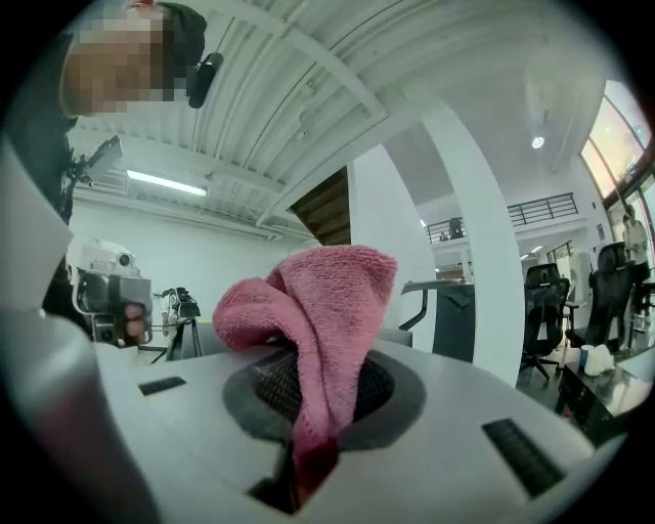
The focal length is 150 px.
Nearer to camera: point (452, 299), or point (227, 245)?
Point (452, 299)
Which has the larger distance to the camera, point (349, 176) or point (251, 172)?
Point (251, 172)
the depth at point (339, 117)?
1.22m
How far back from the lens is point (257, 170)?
1.92m
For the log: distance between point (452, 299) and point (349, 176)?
1.47m
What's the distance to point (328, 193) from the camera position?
2.20m
